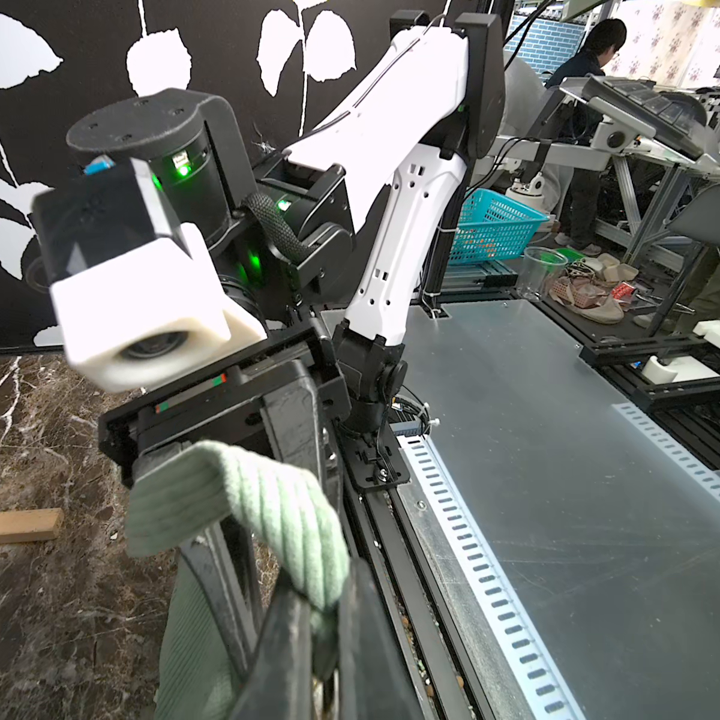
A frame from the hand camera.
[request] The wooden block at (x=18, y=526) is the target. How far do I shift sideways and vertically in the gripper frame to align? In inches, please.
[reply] left by 12.0 inches, then down by 9.4 inches
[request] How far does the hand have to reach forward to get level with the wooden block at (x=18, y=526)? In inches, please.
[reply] ~8.7 inches
